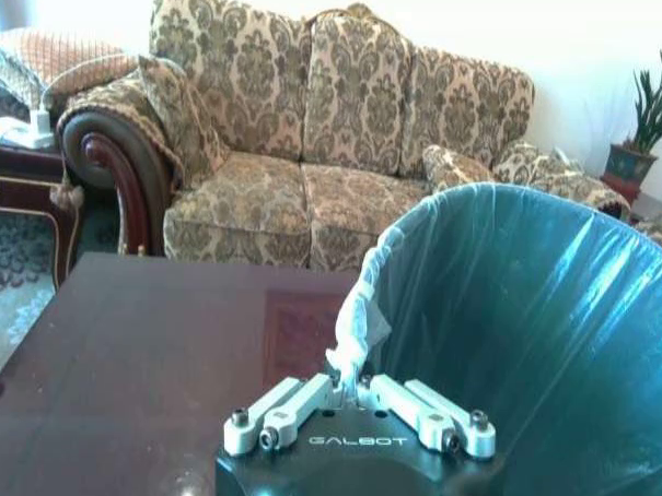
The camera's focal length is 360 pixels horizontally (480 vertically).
The spot at pixel (343, 252) — depth? Tell me briefly.
The depth is 1.38 meters.
Can you tell how far the spot at pixel (219, 209) is from the camera? Tell me briefly.
Its depth is about 1.29 meters.
I want to know how far the spot at pixel (619, 31) is from the spot at pixel (367, 335). Tell me briefly.
The distance is about 2.96 meters.
Please tell me the depth of the spot at pixel (619, 31) as seen from the camera. Tell me briefly.
I'd say 2.28 meters.
Quick one: depth of the spot at pixel (28, 50)? Tell me briefly.
It's 1.42 meters away.
